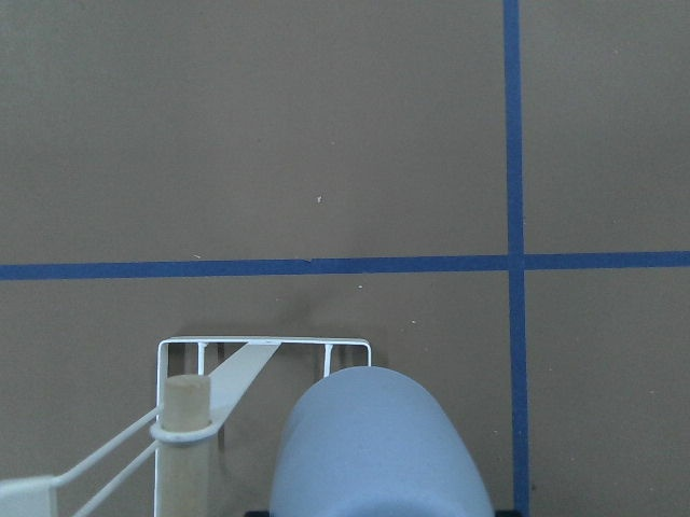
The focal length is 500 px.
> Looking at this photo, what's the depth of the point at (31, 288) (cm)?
32.9 cm
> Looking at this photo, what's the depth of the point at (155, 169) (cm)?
32.8 cm
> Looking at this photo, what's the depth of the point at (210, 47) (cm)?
32.7 cm
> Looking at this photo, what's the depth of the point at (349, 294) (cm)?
32.5 cm
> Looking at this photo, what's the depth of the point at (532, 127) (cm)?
32.3 cm
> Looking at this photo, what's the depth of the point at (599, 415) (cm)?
32.1 cm
